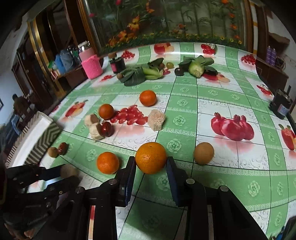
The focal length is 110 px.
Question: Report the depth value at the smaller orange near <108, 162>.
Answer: 5.2 inches

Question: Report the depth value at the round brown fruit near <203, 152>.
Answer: 4.7 inches

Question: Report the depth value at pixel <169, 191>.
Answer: 4.6 inches

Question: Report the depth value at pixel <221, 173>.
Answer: 4.6 inches

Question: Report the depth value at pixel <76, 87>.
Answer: 17.1 inches

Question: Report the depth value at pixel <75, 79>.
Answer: 48.7 inches

